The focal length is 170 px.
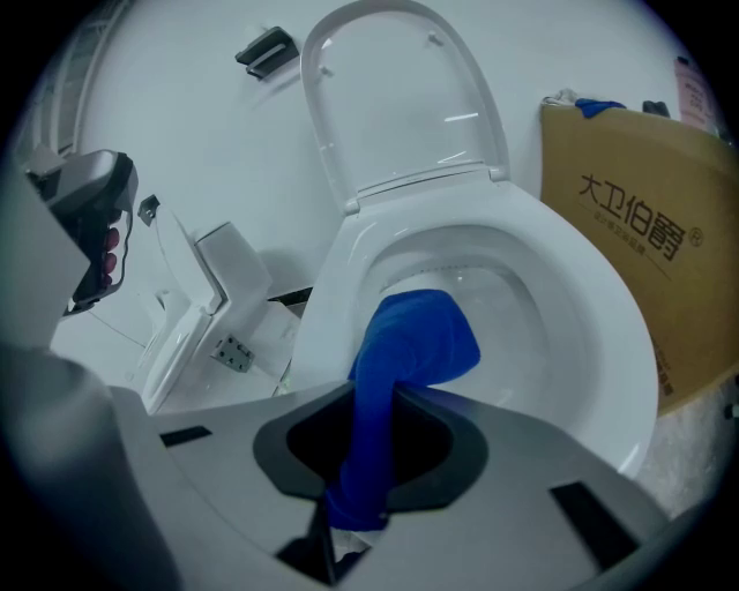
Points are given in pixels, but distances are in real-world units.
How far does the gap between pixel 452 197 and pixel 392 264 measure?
17.9 centimetres

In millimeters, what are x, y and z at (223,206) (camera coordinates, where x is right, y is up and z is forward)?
(-706, 429, 621)

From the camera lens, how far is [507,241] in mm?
218

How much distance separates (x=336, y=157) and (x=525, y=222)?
40.4 cm

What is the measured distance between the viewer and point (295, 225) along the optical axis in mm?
699

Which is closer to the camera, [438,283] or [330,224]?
[438,283]

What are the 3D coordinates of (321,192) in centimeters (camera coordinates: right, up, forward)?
(-19.4, 39.8, 59.3)

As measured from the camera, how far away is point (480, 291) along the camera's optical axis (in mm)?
334

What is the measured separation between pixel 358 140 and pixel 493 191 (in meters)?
0.311

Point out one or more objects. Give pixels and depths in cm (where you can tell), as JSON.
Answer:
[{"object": "cloth", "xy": [407, 341], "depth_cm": 10.6}, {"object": "cardboard box", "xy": [629, 221]}, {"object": "toilet seat", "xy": [577, 301]}]

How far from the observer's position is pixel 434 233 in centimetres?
29.2

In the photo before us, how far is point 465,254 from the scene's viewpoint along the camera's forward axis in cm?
31.8

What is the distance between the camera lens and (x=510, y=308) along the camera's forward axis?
0.917 ft

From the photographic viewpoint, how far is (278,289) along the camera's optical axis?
99.4cm

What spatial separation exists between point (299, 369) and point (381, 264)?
0.774ft

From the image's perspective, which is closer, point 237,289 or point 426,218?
point 426,218

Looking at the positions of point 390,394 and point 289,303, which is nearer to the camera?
point 390,394

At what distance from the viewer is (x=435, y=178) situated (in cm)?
31.4
